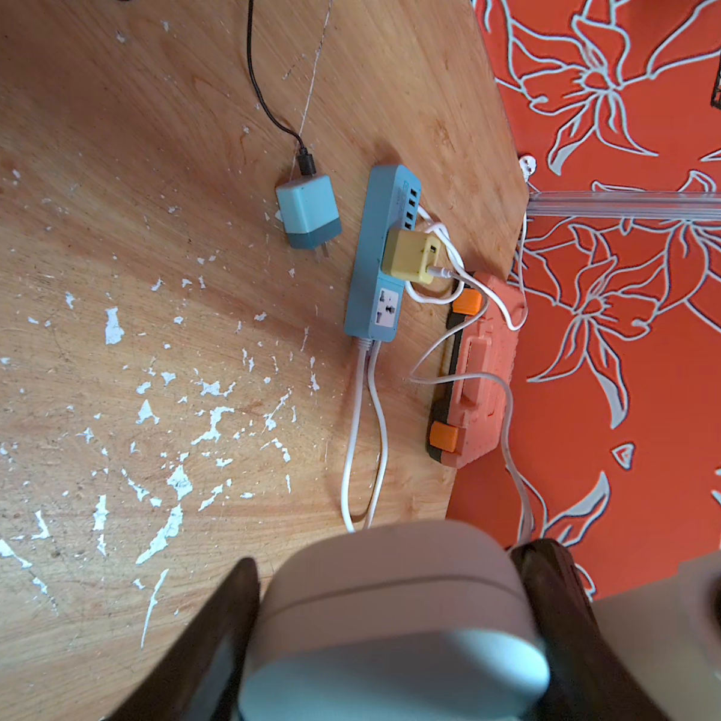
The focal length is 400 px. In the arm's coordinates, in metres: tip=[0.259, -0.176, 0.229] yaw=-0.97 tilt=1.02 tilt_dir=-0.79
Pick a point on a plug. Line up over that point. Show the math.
Plug: pixel (411, 249)
Going straight down, the gripper lands at: (32, 384)
Error right in the picture ≈ 0.264 m
Error up in the picture ≈ 0.045 m
Picture right, in the arm's axes = (cos(yaw), sin(yaw)) = (cos(-0.97), sin(-0.97)) = (0.565, -0.825)
Picture up, in the arm's axes = (-sin(yaw), cos(yaw)) = (0.825, 0.565)
Move = error right × picture right + error up × picture up = 0.264 × (0.565, -0.825) + 0.045 × (0.825, 0.565) = (0.186, -0.192) m
New position = tip + move = (0.259, -0.176) + (0.186, -0.192) = (0.445, -0.368) m
Distance to move = √(0.186² + (-0.192)²) = 0.267 m
Lined up before moving (within 0.02 m)? 0.267 ≥ 0.02, so no
